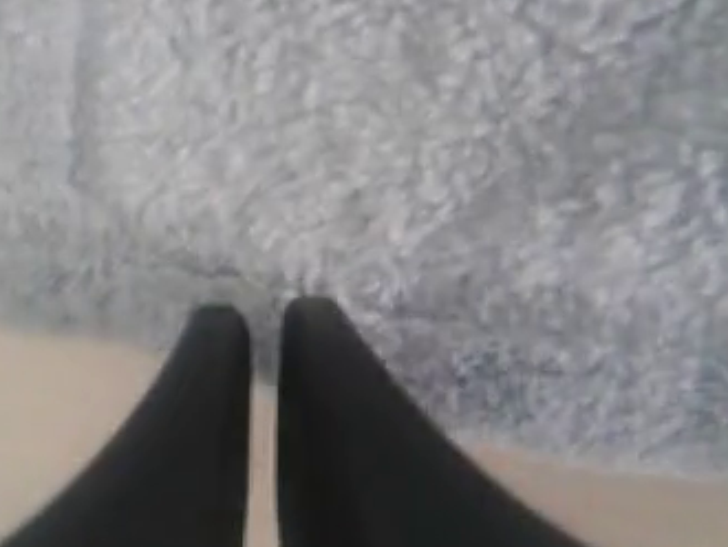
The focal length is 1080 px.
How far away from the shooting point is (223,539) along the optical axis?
77 millimetres

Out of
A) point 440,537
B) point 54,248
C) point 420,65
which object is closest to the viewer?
point 440,537

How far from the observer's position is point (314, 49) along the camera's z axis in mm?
118

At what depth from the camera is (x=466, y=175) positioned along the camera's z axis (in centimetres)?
11.8

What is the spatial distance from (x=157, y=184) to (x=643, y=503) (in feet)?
0.222

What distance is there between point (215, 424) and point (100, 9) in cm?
5.8

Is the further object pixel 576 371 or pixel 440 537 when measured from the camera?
pixel 576 371

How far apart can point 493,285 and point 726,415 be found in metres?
0.027

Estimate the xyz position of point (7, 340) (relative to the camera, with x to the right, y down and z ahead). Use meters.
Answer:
(-0.050, 0.010, 0.152)

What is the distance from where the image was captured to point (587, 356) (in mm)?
122

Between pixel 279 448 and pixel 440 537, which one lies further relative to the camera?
pixel 279 448

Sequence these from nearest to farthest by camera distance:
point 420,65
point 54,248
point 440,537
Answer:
1. point 440,537
2. point 420,65
3. point 54,248

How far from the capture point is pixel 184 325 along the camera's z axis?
0.141 m

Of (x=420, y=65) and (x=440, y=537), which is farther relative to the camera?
(x=420, y=65)

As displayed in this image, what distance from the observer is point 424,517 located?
0.251 feet

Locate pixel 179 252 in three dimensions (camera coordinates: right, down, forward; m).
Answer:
(-0.023, -0.002, 0.135)

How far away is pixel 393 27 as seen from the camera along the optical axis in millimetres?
114

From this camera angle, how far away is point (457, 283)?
0.402 ft

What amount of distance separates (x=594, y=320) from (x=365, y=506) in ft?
0.163

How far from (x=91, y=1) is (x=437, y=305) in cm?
5.4

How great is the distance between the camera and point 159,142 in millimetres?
128

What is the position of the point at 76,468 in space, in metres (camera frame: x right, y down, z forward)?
(-0.042, 0.028, 0.160)
